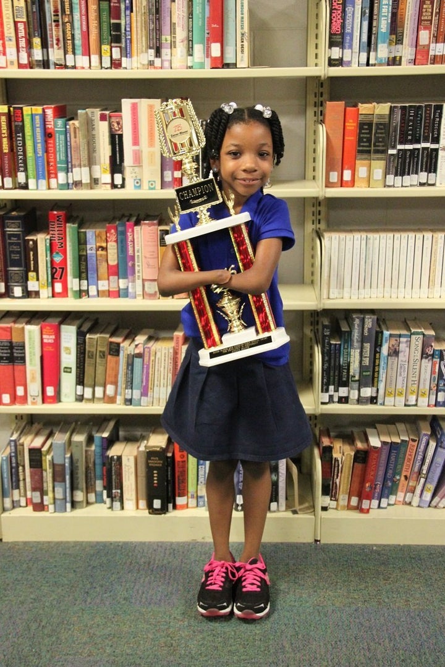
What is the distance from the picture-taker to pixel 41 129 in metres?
2.21

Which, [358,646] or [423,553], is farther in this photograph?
[423,553]

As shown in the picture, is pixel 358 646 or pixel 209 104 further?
pixel 209 104

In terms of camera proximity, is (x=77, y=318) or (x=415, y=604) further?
(x=77, y=318)

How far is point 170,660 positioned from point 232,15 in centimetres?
179

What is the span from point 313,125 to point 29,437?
4.65 feet

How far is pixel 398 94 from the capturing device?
7.85 ft

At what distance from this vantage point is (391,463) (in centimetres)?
243

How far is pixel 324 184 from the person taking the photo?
2.16 metres

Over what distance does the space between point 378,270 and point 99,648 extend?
137cm

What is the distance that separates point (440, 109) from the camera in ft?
7.06

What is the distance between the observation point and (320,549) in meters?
2.39

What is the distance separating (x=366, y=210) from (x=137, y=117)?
0.84 meters

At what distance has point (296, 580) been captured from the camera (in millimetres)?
2217

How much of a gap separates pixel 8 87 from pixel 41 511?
144 centimetres

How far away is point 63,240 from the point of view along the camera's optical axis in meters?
2.31

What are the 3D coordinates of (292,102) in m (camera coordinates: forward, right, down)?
(2.42, 0.23, -0.77)

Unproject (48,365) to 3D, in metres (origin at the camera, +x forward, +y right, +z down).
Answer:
(2.41, -0.58, 0.11)

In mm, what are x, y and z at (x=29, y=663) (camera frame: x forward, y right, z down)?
(1879, -498, 853)

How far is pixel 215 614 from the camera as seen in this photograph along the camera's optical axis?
2.04 m

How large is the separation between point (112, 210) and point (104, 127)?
1.29ft
